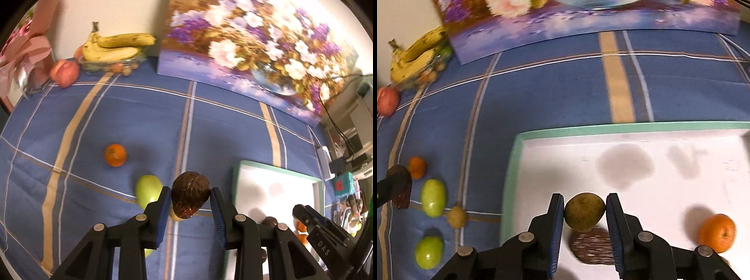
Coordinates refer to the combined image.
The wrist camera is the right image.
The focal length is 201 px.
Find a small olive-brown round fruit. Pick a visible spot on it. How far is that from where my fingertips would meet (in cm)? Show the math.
Where the fingertips would meet: at (584, 202), depth ~ 12.9 cm
Small olive-brown round fruit: at (584, 211), depth ~ 11.3 cm
Forward = object depth - fingertip depth = 11.3 - 12.9 = -1.6 cm
Right of the fingertips ~ 0.0 cm
Down from the fingertips ~ 0.1 cm
Distance = sqrt(forward**2 + right**2 + down**2) = sqrt((-1.6)**2 + 0.0**2 + 0.1**2) = 1.6 cm
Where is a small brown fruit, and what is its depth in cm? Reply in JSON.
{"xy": [456, 217], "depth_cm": 19.1}
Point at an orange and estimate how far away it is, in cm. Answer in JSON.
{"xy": [717, 233], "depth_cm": 13.5}
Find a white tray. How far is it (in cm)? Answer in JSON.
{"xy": [649, 129], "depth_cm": 19.9}
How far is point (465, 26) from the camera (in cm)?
28.1
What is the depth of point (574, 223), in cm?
11.5
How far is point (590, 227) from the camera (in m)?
0.117
